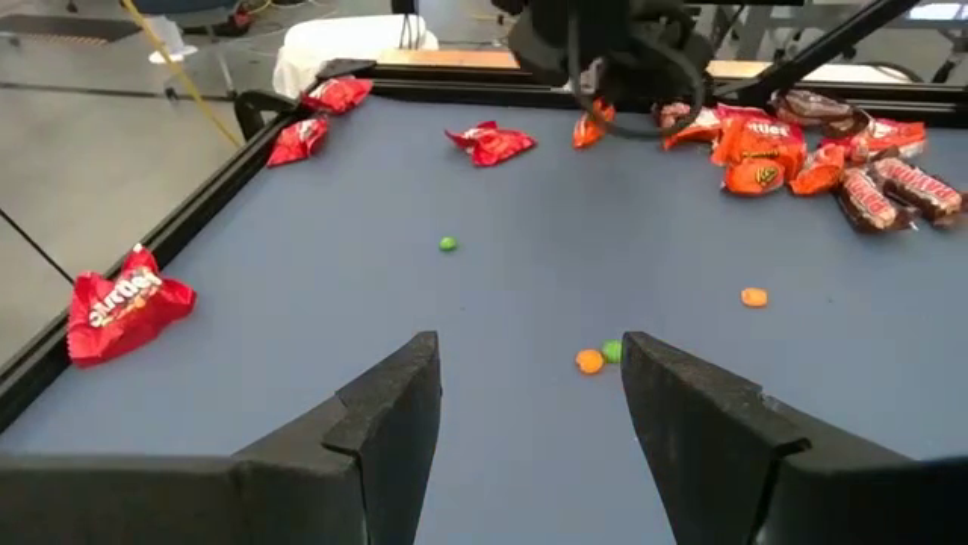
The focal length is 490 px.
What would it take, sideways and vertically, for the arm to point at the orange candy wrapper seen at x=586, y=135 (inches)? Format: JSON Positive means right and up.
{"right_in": 3.5, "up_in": 0.8}
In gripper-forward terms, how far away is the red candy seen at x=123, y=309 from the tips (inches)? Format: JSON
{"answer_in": 7.9}
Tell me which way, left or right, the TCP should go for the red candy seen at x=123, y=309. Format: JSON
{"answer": "left"}
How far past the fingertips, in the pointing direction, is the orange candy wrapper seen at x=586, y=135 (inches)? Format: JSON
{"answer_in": 16.8}
